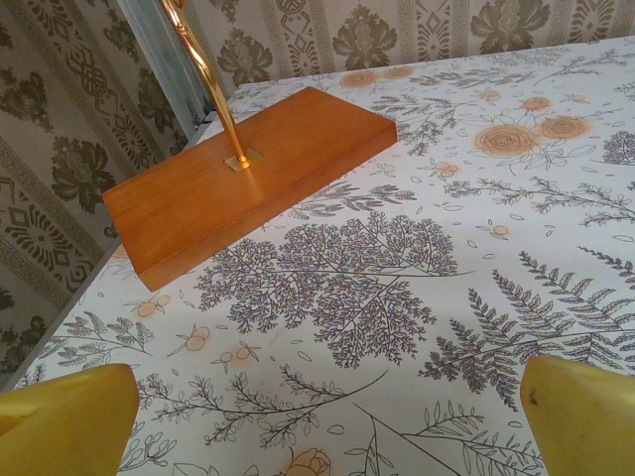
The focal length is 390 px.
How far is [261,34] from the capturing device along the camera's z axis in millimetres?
427

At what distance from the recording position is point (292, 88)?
1.382 ft

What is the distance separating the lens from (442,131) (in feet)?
1.00

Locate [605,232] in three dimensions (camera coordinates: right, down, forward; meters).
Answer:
(0.153, -0.003, 0.205)

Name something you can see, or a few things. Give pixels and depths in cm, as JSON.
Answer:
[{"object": "flat orange board", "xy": [248, 178], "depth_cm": 28.5}]

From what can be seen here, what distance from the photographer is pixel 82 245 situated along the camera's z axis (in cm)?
34.7

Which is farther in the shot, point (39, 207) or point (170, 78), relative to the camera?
point (170, 78)

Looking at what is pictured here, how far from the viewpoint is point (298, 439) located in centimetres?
16.5

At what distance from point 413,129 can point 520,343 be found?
0.20 metres

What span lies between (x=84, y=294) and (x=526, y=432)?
0.27 metres

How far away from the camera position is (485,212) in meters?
0.23

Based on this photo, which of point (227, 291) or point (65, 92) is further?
point (65, 92)

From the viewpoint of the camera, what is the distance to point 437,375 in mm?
172

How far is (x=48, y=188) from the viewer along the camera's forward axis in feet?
1.03

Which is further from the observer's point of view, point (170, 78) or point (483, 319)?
point (170, 78)

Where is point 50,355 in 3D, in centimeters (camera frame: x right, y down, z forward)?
(-16.1, 6.9, 22.7)

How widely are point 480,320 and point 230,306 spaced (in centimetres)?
13.5

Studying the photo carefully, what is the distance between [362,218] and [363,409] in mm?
123
